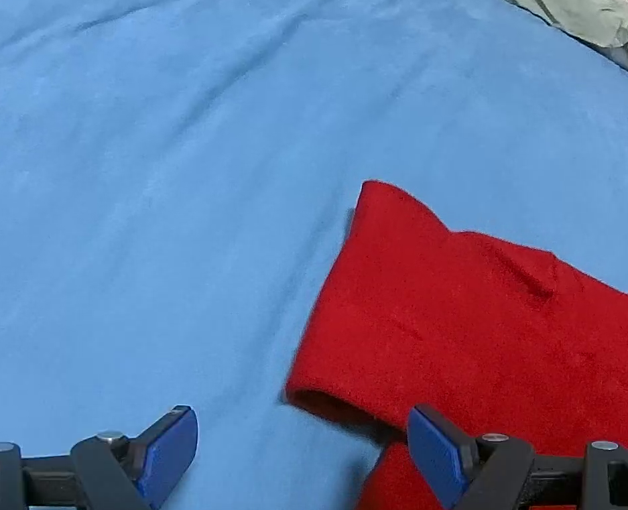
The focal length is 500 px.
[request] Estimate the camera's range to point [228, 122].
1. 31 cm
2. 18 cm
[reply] 1.
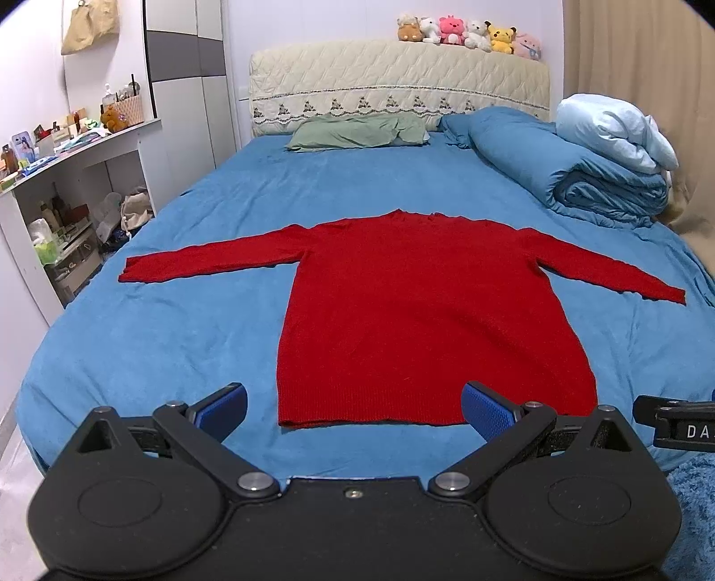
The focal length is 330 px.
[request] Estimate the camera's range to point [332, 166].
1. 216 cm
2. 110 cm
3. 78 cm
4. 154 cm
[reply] 2.
